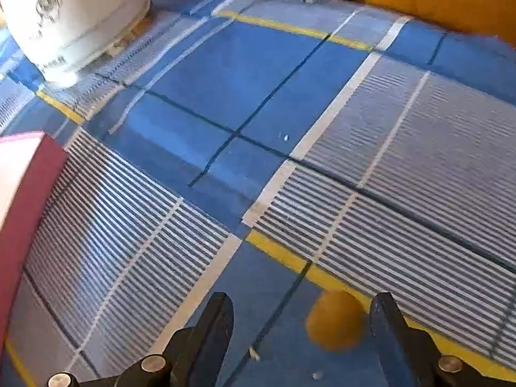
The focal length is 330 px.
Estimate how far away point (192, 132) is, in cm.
19.1
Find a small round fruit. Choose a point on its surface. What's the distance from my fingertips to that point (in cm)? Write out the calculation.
Where the fingertips would meet: at (304, 301), depth ≈ 12.9 cm
Small round fruit: at (335, 320), depth ≈ 12.6 cm
Ahead = object depth − fingertip depth = 12.6 − 12.9 = -0.3 cm
Right of the fingertips ≈ 1.3 cm
Down from the fingertips ≈ 0.7 cm
Total distance = √(ahead² + right² + down²) = √((-0.3)² + 1.3² + 0.7²) = 1.5 cm
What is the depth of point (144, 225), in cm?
16.7
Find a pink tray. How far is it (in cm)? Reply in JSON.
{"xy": [17, 244], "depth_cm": 15.7}
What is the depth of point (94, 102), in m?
0.23
